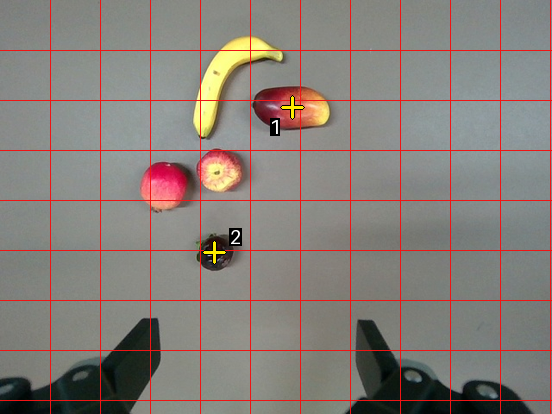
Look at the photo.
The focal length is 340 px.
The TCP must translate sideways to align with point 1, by 1.2 inches right.
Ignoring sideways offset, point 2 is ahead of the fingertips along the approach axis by 15.8 inches.
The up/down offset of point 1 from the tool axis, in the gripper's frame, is 7.5 inches up.
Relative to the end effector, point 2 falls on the left.
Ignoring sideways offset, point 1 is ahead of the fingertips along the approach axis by 14.5 inches.
